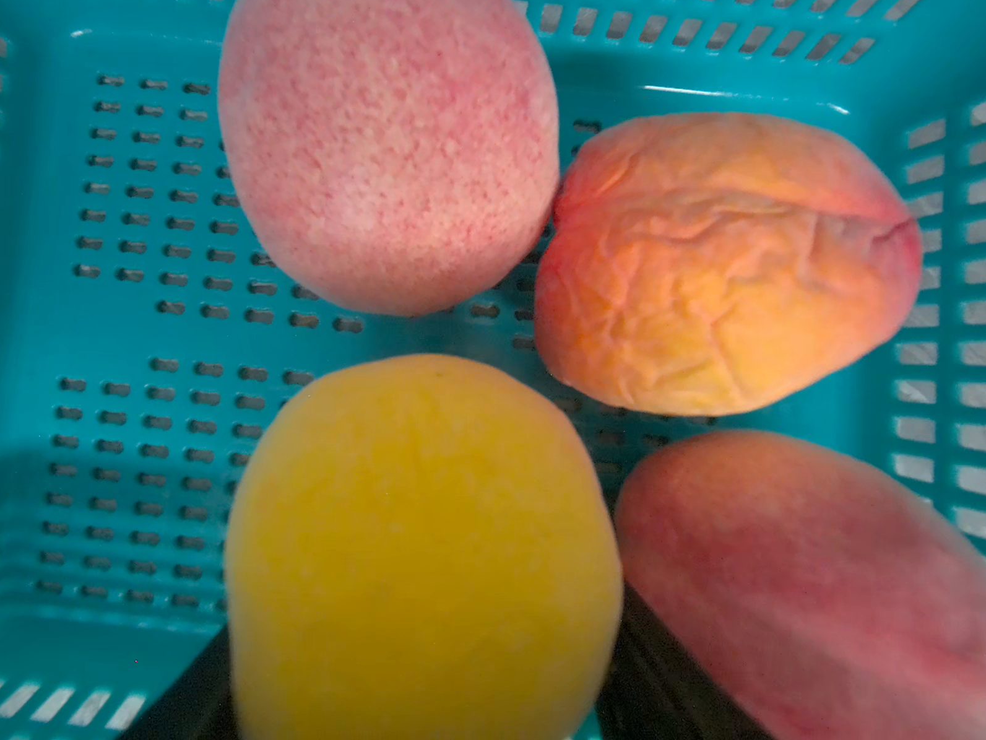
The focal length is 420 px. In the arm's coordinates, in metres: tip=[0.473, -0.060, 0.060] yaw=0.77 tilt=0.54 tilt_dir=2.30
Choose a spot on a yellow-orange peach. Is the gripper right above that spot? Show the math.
Yellow-orange peach: pixel (729, 272)
Spot straight below the gripper: (445, 584)
Error right in the picture ≈ 0.051 m
Error up in the picture ≈ 0.061 m
Picture right, in the arm's axes = (cos(yaw), sin(yaw)) = (cos(0.77), sin(0.77)) = (0.718, 0.696)
Picture up, in the arm's axes = (-sin(yaw), cos(yaw)) = (-0.696, 0.718)
Move = error right * picture right + error up * picture up = 0.051 * (0.718, 0.696) + 0.061 * (-0.696, 0.718) = (-0.006, 0.079) m
New position = tip + move = (0.473, -0.060) + (-0.006, 0.079) = (0.467, 0.019) m
Distance to move = sqrt((-0.006)^2 + 0.079^2) = 0.079 m
Lined up (within 0.02 m)? 0.079 >= 0.02, so no
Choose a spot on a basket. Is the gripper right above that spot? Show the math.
Basket: pixel (90, 336)
Spot straight below the gripper: (445, 584)
Error right in the picture ≈ -0.118 m
Error up in the picture ≈ 0.058 m
Picture right, in the arm's axes = (cos(yaw), sin(yaw)) = (cos(0.77), sin(0.77)) = (0.718, 0.696)
Picture up, in the arm's axes = (-sin(yaw), cos(yaw)) = (-0.696, 0.718)
Move = error right * picture right + error up * picture up = -0.118 * (0.718, 0.696) + 0.058 * (-0.696, 0.718) = (-0.125, -0.040) m
New position = tip + move = (0.473, -0.060) + (-0.125, -0.040) = (0.348, -0.100) m
Distance to move = sqrt((-0.125)^2 + (-0.040)^2) = 0.131 m
Lined up (within 0.02 m)? 0.131 >= 0.02, so no
